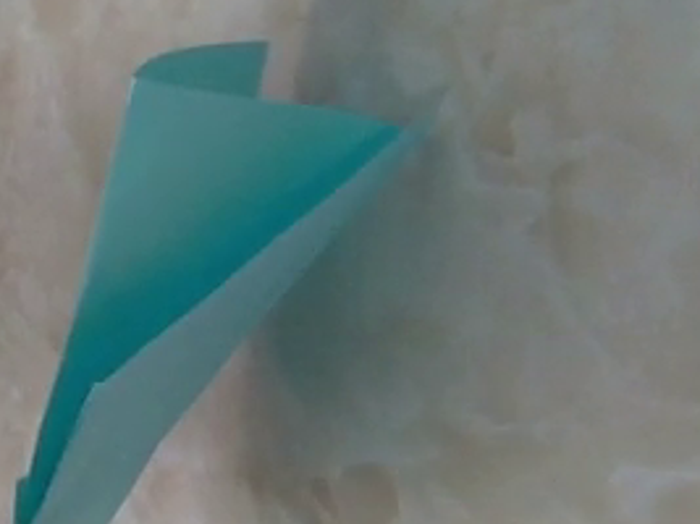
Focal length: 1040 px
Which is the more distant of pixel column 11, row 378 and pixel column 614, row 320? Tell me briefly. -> Pixel column 11, row 378 is farther.
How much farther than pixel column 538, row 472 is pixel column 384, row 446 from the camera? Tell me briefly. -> Approximately 43 mm.
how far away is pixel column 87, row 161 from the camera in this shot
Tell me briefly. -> 431 mm.
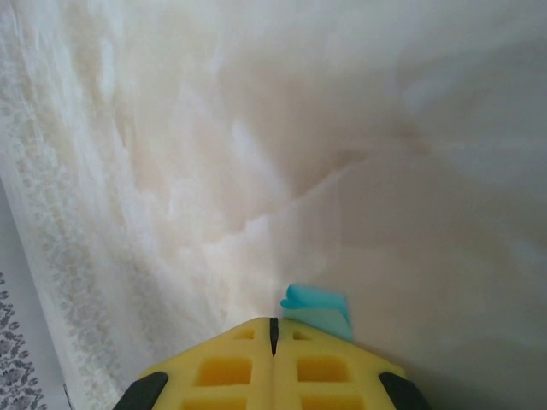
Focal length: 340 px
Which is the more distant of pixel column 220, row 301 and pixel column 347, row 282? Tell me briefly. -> Pixel column 220, row 301 is farther.
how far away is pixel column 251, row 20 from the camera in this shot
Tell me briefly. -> 74 mm.
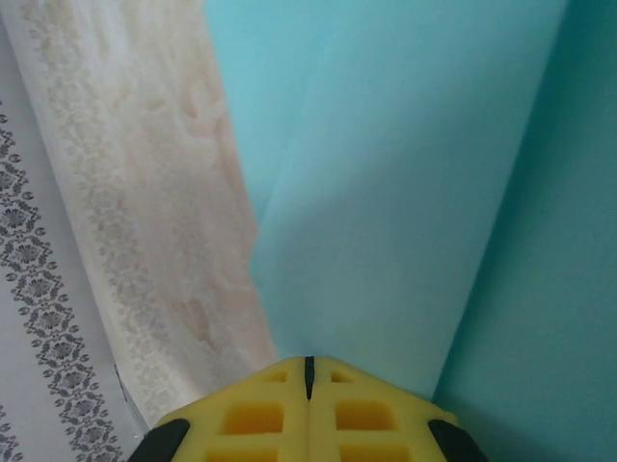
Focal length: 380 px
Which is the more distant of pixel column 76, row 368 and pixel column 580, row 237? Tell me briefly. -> Pixel column 76, row 368 is farther.
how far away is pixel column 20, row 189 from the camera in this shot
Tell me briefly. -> 589 mm.
